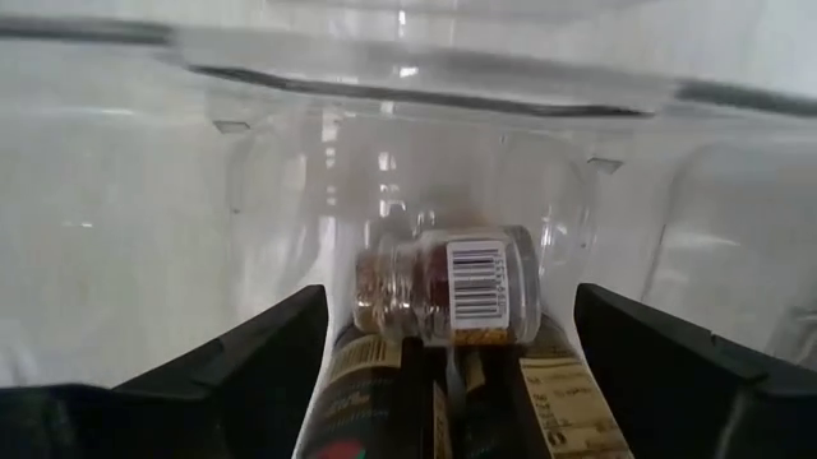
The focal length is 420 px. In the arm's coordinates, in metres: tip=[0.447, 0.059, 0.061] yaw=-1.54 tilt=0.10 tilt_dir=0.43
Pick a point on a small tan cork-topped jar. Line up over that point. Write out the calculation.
Small tan cork-topped jar: at (447, 286)
Where the gripper would land: (452, 265)
Offset right in the picture ≈ -0.001 m
Offset up in the picture ≈ -0.007 m
Picture right, in the arm's axes = (cos(yaw), sin(yaw)) = (cos(-1.54), sin(-1.54)) = (0.031, -1.000)
Picture up, in the arm's axes = (-sin(yaw), cos(yaw)) = (1.000, 0.031)
Move = offset right * picture right + offset up * picture up = -0.001 * (0.031, -1.000) + (-0.007) * (1.000, 0.031) = (-0.007, 0.001) m
New position = tip + move = (0.447, 0.059) + (-0.007, 0.001) = (0.440, 0.060) m
Length of the move = sqrt((-0.007)^2 + 0.001^2) = 0.007 m
Lined up before moving (within 0.02 m)? 0.007 < 0.02, so yes
